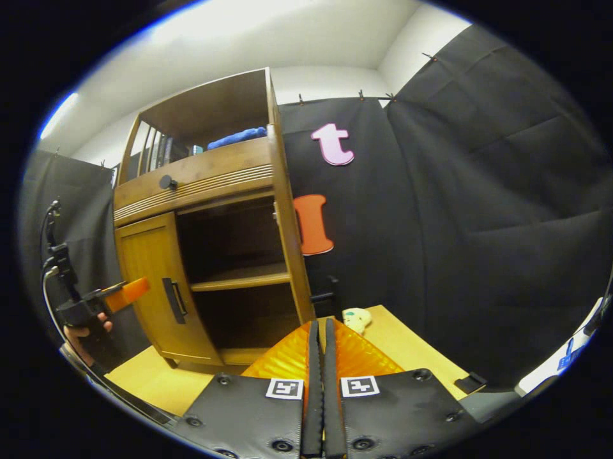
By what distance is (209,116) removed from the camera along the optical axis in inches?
28.38

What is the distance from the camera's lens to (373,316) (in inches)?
32.89

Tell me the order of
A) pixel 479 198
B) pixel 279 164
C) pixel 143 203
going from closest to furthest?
pixel 279 164, pixel 143 203, pixel 479 198

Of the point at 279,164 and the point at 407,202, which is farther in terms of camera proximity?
the point at 407,202

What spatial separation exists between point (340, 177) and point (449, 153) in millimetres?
561

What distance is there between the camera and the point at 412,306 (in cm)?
94.8

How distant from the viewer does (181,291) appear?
0.454m

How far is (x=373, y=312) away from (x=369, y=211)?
575 millimetres

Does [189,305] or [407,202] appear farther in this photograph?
[407,202]

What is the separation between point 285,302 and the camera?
0.830m

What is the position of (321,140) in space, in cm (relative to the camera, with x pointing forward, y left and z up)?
(98.9, -7.5, 53.9)

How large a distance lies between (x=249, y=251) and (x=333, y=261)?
411 millimetres

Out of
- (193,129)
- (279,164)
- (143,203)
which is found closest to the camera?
(279,164)

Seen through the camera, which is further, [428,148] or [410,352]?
[428,148]

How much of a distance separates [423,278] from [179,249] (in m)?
1.107

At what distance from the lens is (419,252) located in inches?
37.47

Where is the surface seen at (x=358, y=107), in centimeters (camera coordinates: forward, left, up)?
(102.7, -31.2, 87.1)

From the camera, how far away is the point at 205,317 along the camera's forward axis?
507 millimetres

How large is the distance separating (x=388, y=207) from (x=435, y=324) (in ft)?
2.593

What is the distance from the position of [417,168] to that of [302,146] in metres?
0.620

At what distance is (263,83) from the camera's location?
1.822 ft

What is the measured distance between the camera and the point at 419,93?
0.715m

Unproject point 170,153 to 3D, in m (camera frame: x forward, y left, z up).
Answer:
(0.637, 0.559, 0.354)
